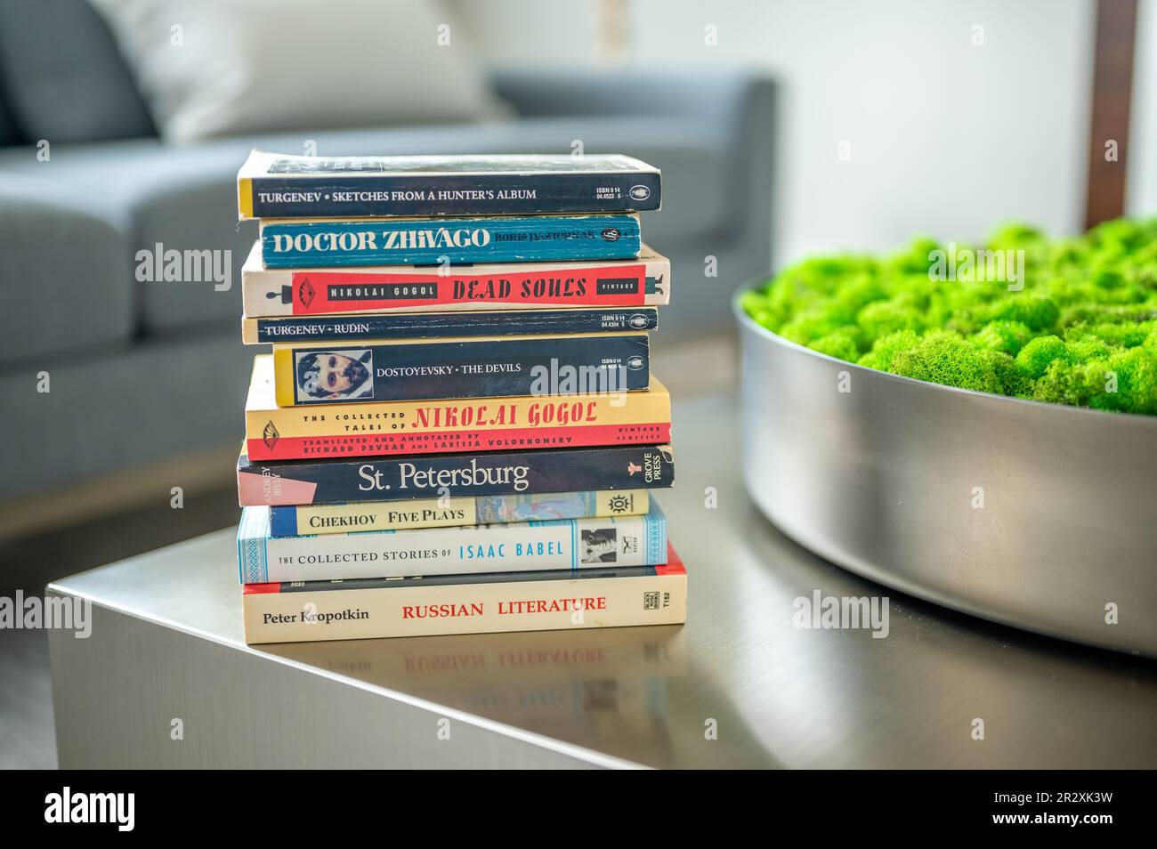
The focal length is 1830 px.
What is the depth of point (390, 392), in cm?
87.5
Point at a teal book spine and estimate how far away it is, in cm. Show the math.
Location: (446, 242)
Edge pixels: (262, 246), (640, 238)
Apparent size = √((640 - 262)² + (246 - 238)²) = 378 px
True size ≈ 18.0 cm
Distance from the camera = focal length · true size / apparent size = 1830 · 18.0 / 378 = 87.1 cm
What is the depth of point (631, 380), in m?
0.895
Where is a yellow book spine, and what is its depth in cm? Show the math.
Location: (457, 424)
Edge pixels: (246, 435), (669, 417)
Apparent size = √((669 - 246)² + (435 - 417)²) = 423 px
True size ≈ 20.5 cm
Distance from the camera = focal length · true size / apparent size = 1830 · 20.5 / 423 = 88.7 cm
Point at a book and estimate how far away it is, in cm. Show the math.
Location: (467, 604)
Edge pixels: (246, 614), (686, 590)
Apparent size = √((686 - 246)² + (614 - 590)²) = 441 px
True size ≈ 21.5 cm
Distance from the camera = focal length · true size / apparent size = 1830 · 21.5 / 441 = 89.2 cm
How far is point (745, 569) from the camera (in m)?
0.985
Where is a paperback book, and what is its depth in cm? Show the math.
Location: (456, 473)
Edge pixels: (238, 483), (671, 466)
Apparent size = √((671 - 238)² + (483 - 466)²) = 433 px
True size ≈ 21.0 cm
Distance from the camera = focal length · true size / apparent size = 1830 · 21.0 / 433 = 88.8 cm
